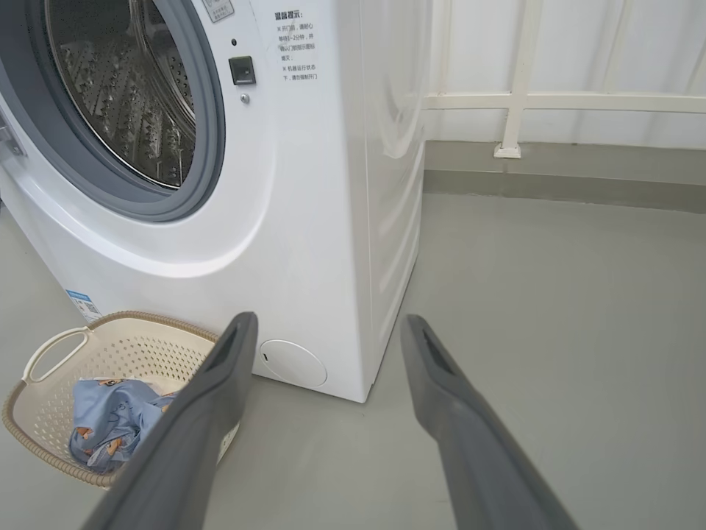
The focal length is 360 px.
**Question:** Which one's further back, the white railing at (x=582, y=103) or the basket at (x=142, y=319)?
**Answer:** The white railing.

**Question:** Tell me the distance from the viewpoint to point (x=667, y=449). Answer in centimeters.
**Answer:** 45.2cm.

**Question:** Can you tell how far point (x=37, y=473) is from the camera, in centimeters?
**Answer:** 45.2cm.

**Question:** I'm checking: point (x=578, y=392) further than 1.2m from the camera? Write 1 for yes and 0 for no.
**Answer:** 0

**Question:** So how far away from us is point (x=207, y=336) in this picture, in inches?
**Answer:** 19.2in.

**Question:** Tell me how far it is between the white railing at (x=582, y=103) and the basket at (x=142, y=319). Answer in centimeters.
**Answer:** 103.6cm.

